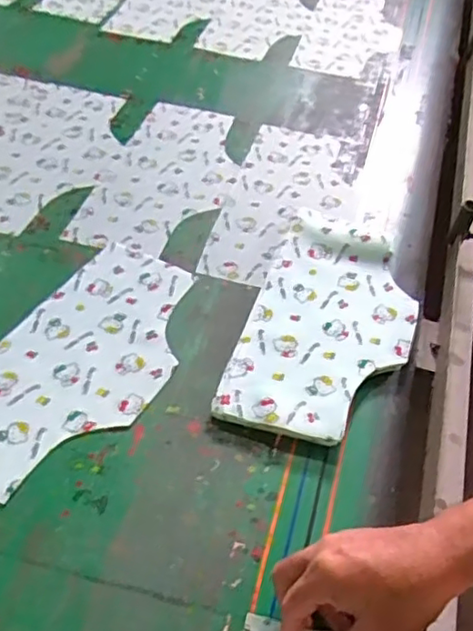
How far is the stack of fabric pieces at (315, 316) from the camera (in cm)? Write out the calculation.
Edge pixels: (370, 232), (284, 436)
True size ~ 24.3 cm
Apparent size = sqrt((370 - 284)**2 + (436 - 232)**2) = 221 px
Focal length ~ 630 px
Depth = focal length * true size / apparent size = 630 * 24.3 / 221 = 69.3 cm
